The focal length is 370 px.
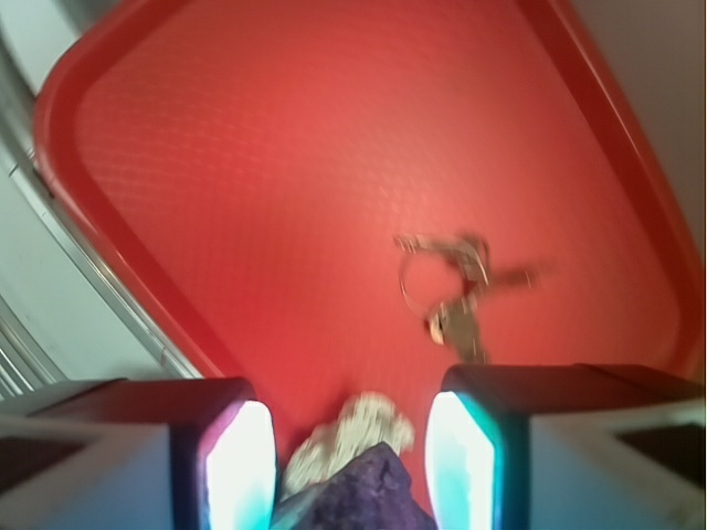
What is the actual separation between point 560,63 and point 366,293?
18.7 centimetres

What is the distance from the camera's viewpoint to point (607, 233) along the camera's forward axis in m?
0.23

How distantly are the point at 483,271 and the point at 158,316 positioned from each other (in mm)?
206

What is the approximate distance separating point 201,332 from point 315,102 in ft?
0.52

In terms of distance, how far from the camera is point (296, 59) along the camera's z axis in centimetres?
20.8

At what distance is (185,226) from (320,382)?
5.23 inches

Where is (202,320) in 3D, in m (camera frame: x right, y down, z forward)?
(-0.085, 0.032, 0.232)

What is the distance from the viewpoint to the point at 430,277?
0.23 meters

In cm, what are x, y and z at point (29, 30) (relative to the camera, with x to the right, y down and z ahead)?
(-19.2, -15.1, 19.9)

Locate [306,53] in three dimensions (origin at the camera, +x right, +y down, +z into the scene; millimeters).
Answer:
(-17, -127, 208)

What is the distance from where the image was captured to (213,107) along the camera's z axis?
0.21 metres

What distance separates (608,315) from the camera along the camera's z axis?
24.4 centimetres

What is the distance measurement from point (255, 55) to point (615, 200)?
247mm

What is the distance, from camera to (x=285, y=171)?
22.0 cm

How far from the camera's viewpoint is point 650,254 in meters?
0.24

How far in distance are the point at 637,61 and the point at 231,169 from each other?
0.839 ft

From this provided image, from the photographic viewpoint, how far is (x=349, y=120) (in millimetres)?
216

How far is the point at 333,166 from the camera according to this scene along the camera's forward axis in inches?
8.67
